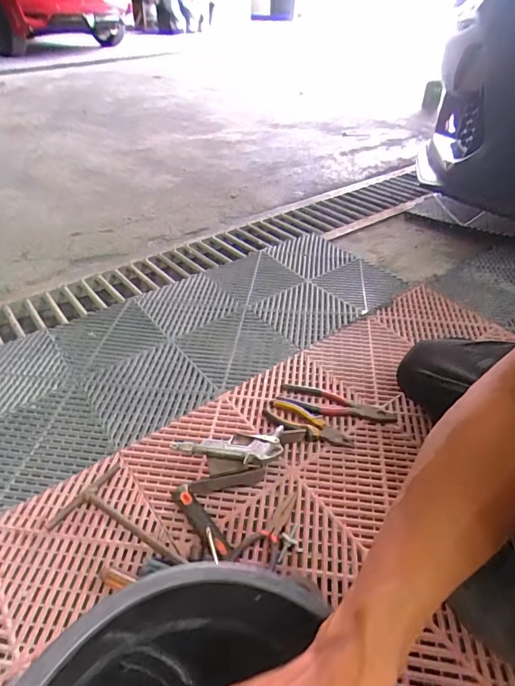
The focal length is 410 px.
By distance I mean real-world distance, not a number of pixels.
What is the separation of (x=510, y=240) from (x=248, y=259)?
0.81 meters

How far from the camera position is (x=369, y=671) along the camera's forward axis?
23.5 centimetres

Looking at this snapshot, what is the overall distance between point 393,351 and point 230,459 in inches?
17.74

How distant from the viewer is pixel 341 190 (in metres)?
1.70

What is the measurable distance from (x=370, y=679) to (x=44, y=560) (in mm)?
472

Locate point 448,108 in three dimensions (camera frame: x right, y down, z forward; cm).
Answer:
(59.2, -72.5, 125.5)

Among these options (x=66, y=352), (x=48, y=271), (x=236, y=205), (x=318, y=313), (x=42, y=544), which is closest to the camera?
(x=42, y=544)

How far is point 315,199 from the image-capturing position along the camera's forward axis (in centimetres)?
160.6

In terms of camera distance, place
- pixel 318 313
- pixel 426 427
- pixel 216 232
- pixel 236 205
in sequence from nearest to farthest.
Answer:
pixel 426 427 < pixel 318 313 < pixel 216 232 < pixel 236 205

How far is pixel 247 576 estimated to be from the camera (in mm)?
306

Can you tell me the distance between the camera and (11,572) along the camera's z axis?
1.723 ft

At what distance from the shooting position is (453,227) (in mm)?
1347

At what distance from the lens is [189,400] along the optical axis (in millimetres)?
750

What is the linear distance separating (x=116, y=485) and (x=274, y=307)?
0.53 meters

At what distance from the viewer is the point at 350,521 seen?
57.4cm

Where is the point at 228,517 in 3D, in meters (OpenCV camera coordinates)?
(-0.042, 0.249, 0.576)

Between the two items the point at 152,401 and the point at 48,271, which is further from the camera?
the point at 48,271

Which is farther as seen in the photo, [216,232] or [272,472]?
[216,232]

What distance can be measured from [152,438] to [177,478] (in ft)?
0.31

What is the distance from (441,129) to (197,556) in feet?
4.64

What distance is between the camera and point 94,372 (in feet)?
2.66

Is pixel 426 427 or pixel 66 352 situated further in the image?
pixel 66 352

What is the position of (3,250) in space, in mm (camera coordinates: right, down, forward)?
(-788, -288, 1258)
